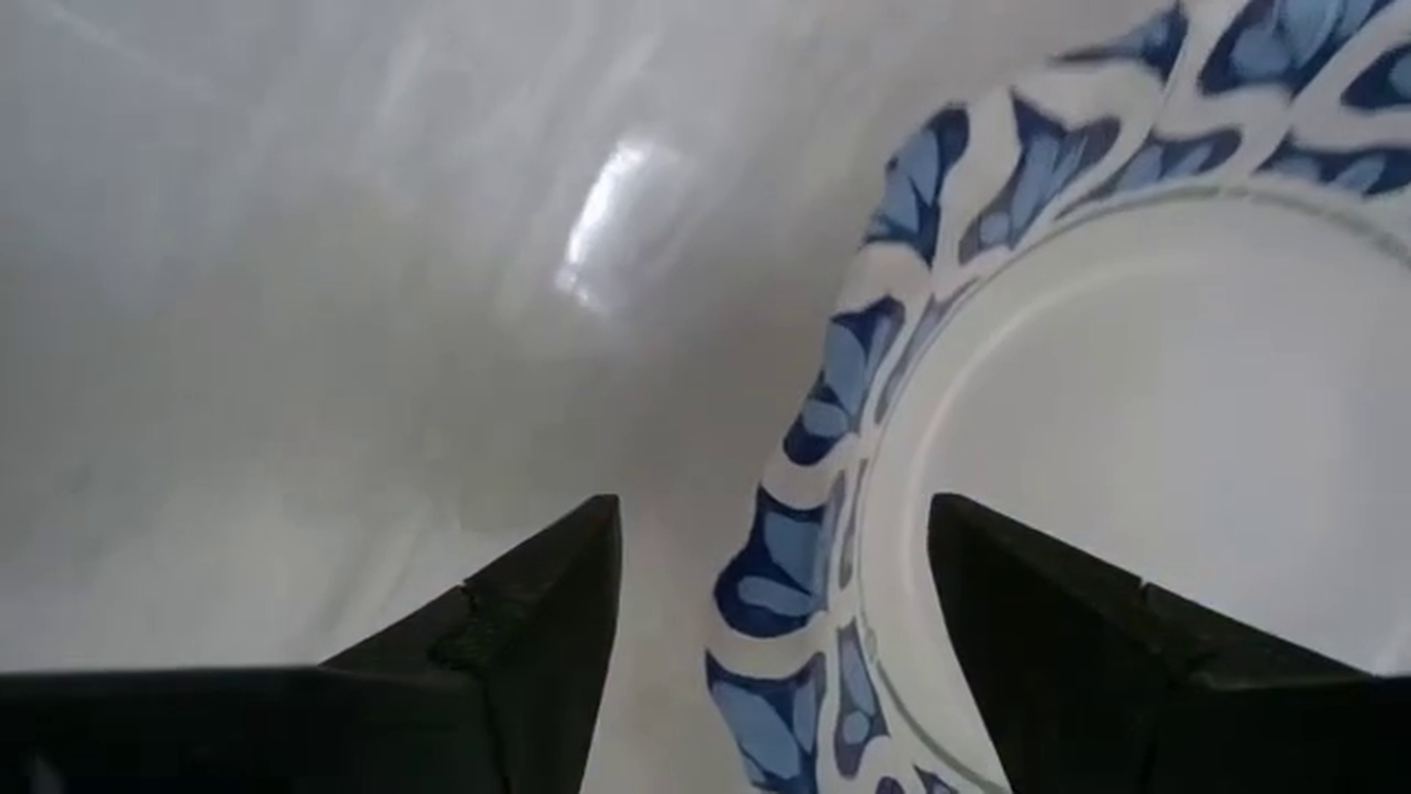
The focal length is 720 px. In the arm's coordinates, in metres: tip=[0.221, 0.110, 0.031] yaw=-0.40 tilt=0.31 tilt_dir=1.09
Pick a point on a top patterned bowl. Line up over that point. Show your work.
Top patterned bowl: at (1118, 362)
Where the gripper would land: (761, 496)
Error right in the image ≈ 0.072 m
Error up in the image ≈ 0.025 m
Image right, in the arm's axes = (cos(yaw), sin(yaw)) = (cos(-0.40), sin(-0.40)) = (0.921, -0.389)
Image up, in the arm's axes = (-sin(yaw), cos(yaw)) = (0.389, 0.921)
Move = error right · image right + error up · image up = 0.072 · (0.921, -0.389) + 0.025 · (0.389, 0.921) = (0.076, -0.005) m
Target = tip + move = (0.221, 0.110) + (0.076, -0.005) = (0.297, 0.105) m
Length of the move = √(0.076² + (-0.005)²) = 0.076 m
Lined up before the move (within 0.02 m)? 0.076 ≥ 0.02, so no
